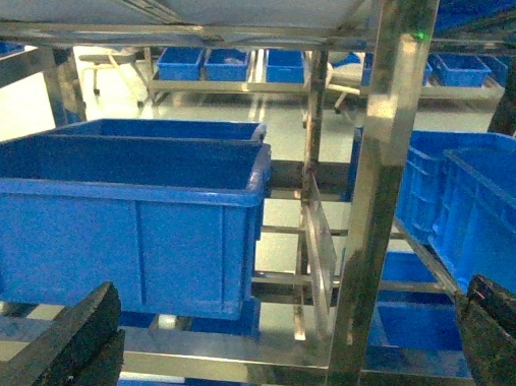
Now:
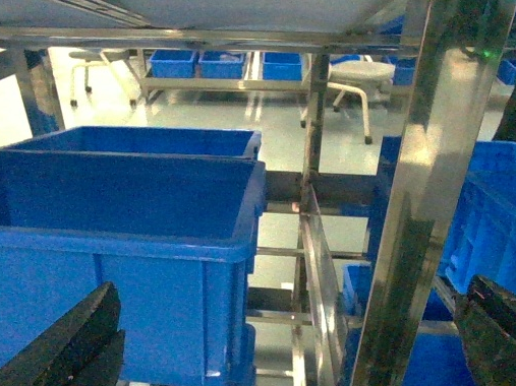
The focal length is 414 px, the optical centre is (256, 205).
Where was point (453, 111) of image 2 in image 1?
[403, 74]
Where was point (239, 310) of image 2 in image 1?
[250, 250]
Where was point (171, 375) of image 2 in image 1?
[194, 305]
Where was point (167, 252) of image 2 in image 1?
[194, 198]
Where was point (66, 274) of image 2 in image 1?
[112, 219]
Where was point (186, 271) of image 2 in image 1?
[208, 216]
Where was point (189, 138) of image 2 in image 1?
[200, 129]
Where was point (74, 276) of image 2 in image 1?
[118, 221]
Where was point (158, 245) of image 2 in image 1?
[187, 192]
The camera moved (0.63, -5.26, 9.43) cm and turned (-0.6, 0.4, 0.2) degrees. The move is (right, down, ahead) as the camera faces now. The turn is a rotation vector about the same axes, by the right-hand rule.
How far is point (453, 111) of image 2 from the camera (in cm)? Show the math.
In image 1: (403, 74)
Lens distortion: small
Without the rotation = (403, 74) rotated by (0.6, -0.4, -0.2) degrees = (400, 69)
Shift in x = 400 - 453 = -53 px
Pixels from centre = 400 - 256 = 144 px
Depth = (focal length * move right - pixels from centre * move ahead) / shift = (414 * 0.63 - 144 * 9.43) / (-53) = (260.82 - 1357.92) / (-53) = -1097.1 / (-53) = 20.7 cm
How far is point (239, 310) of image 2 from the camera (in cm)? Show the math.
In image 1: (250, 250)
Lens distortion: small
Without the rotation = (250, 250) rotated by (0.6, -0.4, -0.2) degrees = (247, 246)
Shift in y = 246 - 310 = -64 px
Pixels from centre = 246 - 205 = 41 px
Depth = (focal length * move down - pixels from centre * move ahead) / shift = (414 * (-5.26) - 41 * 9.43) / (-64) = (-2177.64 - 386.63) / (-64) = -2564.27 / (-64) = 40.1 cm
